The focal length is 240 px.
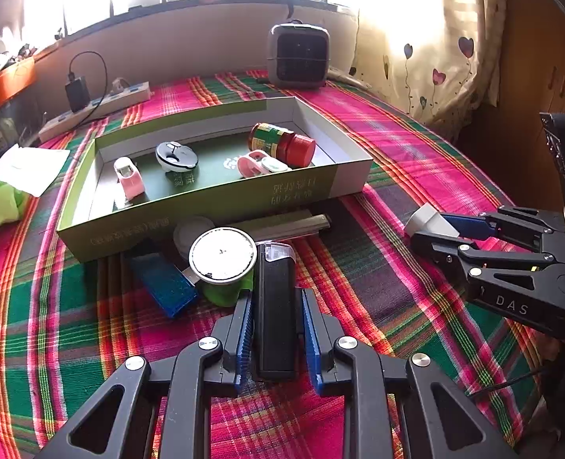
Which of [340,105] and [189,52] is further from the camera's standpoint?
[189,52]

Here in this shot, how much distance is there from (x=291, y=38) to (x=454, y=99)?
1.519 ft

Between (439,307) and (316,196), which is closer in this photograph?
(439,307)

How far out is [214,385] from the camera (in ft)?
0.205

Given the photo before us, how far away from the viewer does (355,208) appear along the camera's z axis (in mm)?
194

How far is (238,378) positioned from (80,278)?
0.475ft

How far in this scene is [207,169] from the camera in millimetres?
211

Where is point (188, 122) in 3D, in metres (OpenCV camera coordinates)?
(-0.102, -0.118, 0.235)

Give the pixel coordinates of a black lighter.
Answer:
[274,313]

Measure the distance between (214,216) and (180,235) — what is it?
2.7cm

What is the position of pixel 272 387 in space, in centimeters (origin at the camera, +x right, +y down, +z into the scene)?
(-0.4, 7.9, 10.3)

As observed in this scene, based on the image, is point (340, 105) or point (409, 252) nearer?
point (409, 252)

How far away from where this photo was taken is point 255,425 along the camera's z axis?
3.46 inches

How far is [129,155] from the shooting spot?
0.221 m

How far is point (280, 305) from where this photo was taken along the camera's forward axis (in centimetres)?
10.0

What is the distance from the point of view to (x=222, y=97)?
35.6 cm

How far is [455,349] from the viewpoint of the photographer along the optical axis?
0.116m

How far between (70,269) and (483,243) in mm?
353
